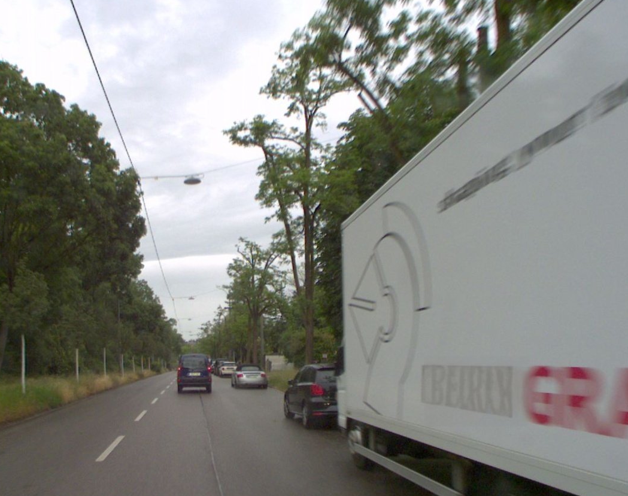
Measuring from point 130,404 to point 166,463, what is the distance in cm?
1168

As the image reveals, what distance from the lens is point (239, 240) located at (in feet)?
173

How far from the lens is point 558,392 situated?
11.6ft

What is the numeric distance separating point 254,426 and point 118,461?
496 cm

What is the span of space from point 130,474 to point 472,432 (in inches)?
183

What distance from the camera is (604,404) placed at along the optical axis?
3197 mm

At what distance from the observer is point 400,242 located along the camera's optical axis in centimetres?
607

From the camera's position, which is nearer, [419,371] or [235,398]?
[419,371]

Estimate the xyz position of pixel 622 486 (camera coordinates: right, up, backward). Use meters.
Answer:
(1.41, -1.13, -3.00)

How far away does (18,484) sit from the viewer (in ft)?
20.5

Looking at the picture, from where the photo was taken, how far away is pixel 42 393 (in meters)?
17.9

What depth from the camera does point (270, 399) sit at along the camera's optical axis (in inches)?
832

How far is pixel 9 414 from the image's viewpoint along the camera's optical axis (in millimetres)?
13458

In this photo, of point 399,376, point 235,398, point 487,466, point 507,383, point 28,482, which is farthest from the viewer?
point 235,398

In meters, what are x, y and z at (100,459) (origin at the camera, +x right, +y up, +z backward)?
(-3.24, -3.14, -8.04)

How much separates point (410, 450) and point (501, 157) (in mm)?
4416

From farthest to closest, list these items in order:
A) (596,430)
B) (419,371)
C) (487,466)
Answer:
(419,371) → (487,466) → (596,430)

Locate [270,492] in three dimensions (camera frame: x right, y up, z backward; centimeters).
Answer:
(-49, -273, -635)

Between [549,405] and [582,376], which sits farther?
[549,405]

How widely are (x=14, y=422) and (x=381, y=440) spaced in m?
10.5

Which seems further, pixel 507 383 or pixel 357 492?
pixel 357 492

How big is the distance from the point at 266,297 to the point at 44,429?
46.4 m

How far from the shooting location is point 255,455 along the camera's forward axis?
28.8 ft
